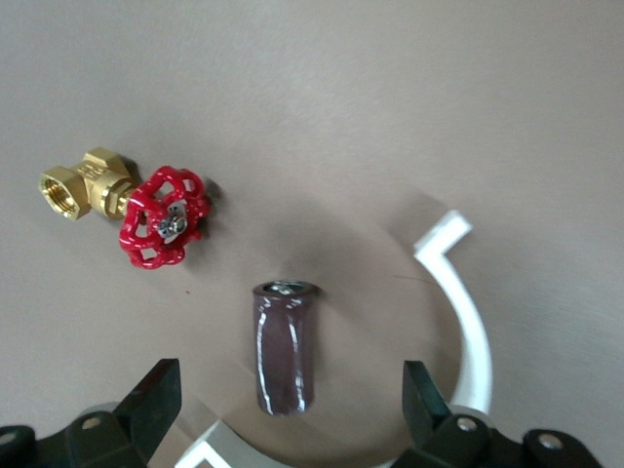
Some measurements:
[request] Looking at this photo, what's the depth of the electrolytic capacitor seen at (284, 347), in centimeters? Return JSON.
[reply] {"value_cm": 18.2}
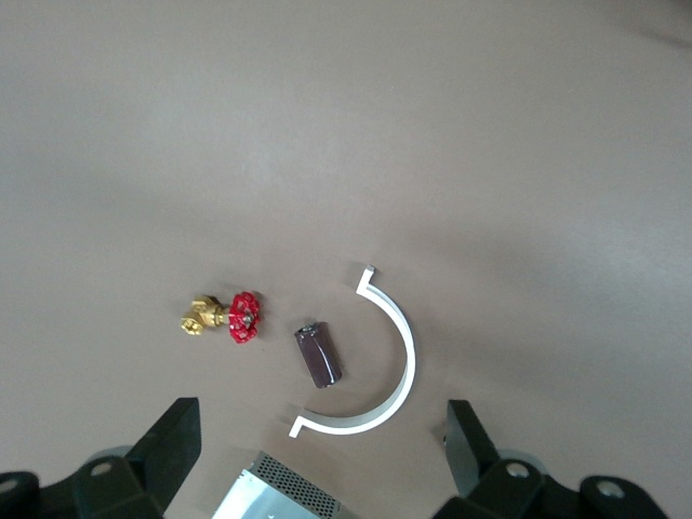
[request] Looking at this photo, what's the depth of the capacitor seen at (318, 356), in centimeters? Return JSON.
[reply] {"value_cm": 42.4}
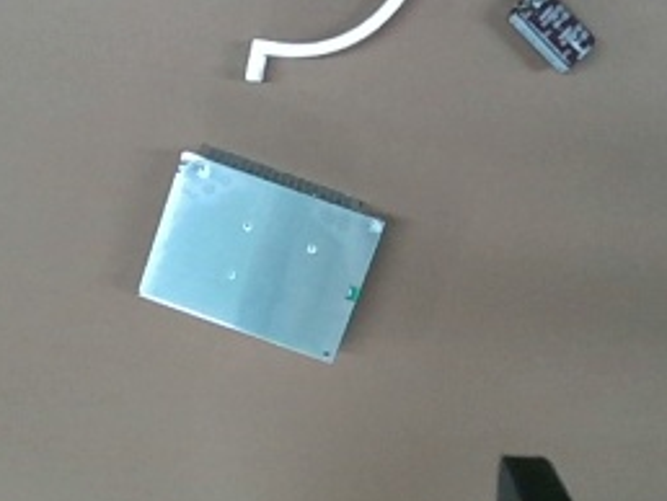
[request] Looking at this photo, what's the depth of the spot at pixel (360, 114), in centimeters? Return JSON.
[reply] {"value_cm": 63.2}
